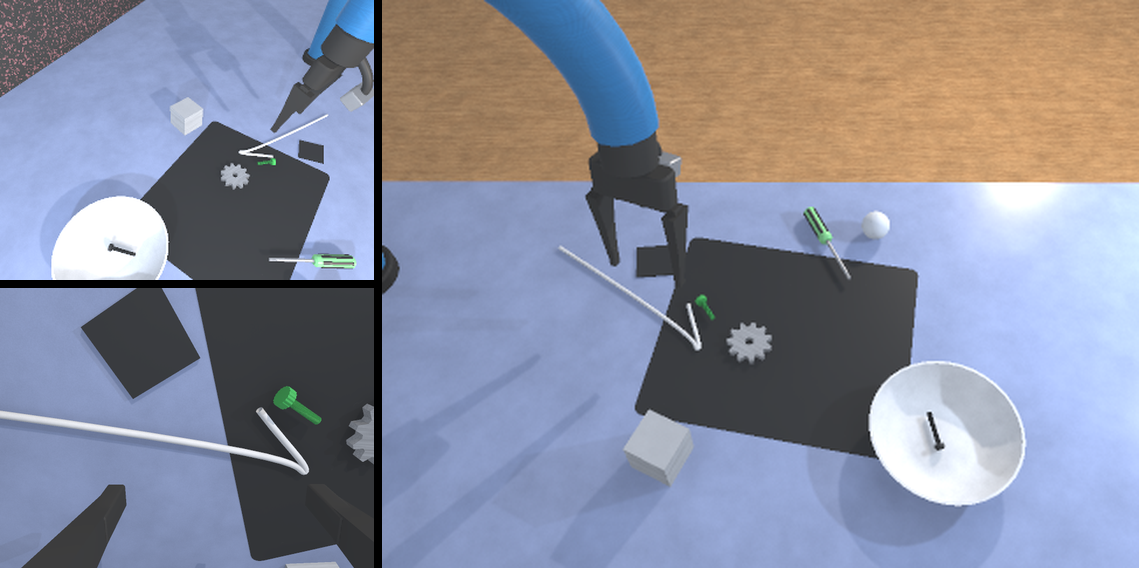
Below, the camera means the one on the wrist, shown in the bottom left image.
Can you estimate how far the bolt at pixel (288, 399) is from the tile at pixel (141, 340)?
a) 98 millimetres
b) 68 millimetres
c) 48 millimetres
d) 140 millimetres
a)

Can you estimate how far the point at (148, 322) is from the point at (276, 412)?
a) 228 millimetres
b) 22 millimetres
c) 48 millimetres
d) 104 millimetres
d)

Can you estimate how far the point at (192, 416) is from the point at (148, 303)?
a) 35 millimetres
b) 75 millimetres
b)

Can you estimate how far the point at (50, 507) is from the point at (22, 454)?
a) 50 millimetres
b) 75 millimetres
a)

